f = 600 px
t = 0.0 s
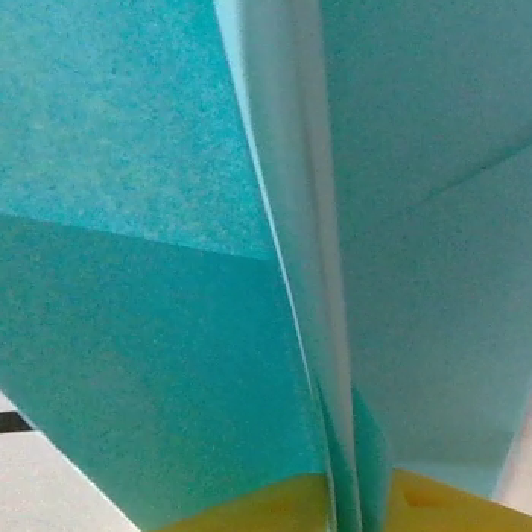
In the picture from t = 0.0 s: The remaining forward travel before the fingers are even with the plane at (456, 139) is 0.020 meters.
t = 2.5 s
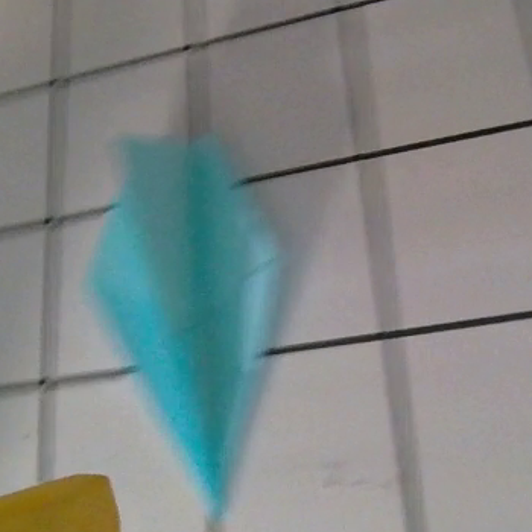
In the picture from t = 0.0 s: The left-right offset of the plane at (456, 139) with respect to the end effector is 0.016 meters right.
